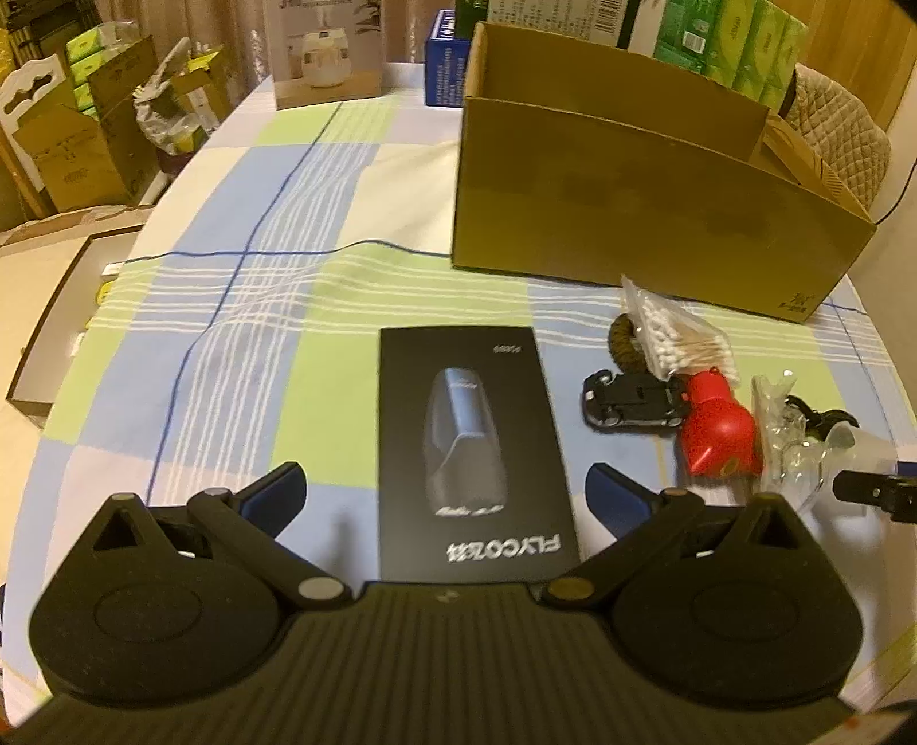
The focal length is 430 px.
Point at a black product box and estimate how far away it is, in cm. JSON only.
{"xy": [473, 482], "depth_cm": 16.6}
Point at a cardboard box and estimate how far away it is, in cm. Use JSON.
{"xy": [663, 179], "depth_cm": 21.1}
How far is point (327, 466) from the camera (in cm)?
21.1
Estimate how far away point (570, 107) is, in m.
0.36
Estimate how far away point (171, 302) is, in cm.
26.6
